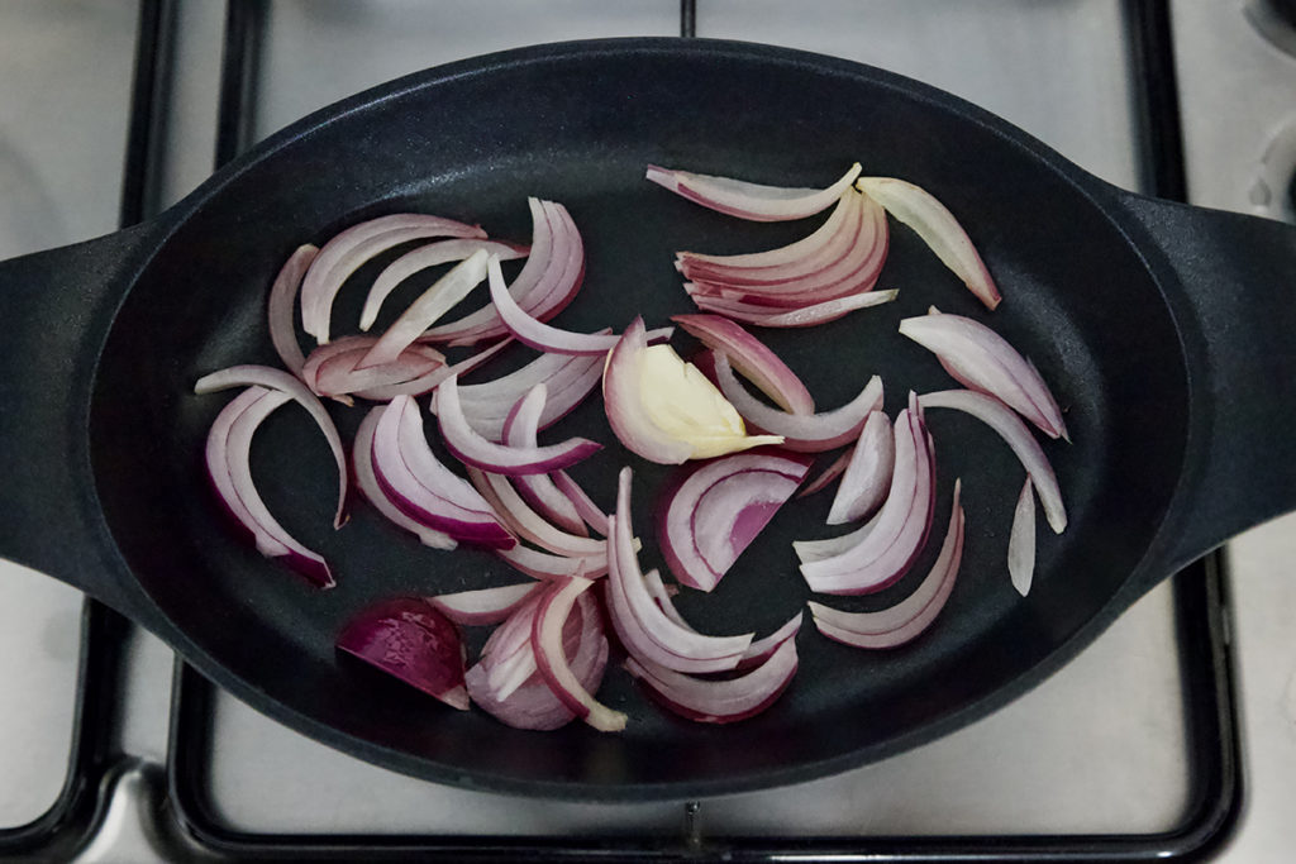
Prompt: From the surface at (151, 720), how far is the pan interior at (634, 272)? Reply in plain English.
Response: Roughly 182mm.

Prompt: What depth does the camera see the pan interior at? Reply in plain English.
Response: Close to 498mm.

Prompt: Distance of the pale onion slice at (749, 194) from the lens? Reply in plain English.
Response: Its depth is about 499mm.

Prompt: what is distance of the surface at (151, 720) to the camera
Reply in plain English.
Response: Approximately 464mm.

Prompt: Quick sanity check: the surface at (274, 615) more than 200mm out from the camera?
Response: yes

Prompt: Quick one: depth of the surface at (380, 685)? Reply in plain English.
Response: The camera is 451mm from the surface at (380, 685).

